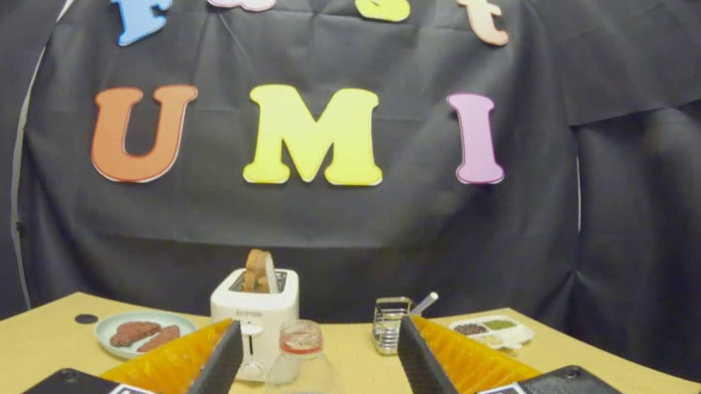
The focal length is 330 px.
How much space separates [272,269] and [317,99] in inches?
20.43

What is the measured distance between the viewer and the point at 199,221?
2.331ft

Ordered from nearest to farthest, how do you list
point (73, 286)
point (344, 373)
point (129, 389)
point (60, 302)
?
point (129, 389)
point (344, 373)
point (60, 302)
point (73, 286)

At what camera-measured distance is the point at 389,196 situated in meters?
0.799

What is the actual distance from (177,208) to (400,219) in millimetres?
545

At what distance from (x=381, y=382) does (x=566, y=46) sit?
1.346 metres

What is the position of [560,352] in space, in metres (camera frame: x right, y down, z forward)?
(0.387, 0.319, 0.430)

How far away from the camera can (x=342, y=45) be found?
0.836 meters

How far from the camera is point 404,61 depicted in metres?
0.869

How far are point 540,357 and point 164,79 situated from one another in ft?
3.701

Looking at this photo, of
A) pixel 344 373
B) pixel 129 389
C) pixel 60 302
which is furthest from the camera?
pixel 60 302

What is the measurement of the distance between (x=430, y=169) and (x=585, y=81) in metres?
0.748

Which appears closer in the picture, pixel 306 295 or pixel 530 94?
pixel 306 295

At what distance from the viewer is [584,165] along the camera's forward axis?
2.998 ft

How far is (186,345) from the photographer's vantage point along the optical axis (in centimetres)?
10.7

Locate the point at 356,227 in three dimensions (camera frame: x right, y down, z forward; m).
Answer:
(0.016, 0.083, 0.777)

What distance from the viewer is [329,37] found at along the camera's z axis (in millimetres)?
831

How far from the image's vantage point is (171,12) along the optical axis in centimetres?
74.9

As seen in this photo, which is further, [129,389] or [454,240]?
[454,240]

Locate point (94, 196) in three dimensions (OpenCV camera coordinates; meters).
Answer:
(-0.663, 0.000, 0.659)

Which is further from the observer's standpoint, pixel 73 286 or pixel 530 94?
pixel 530 94

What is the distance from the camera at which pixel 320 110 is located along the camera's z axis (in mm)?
802

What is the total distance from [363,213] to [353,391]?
1.582 feet
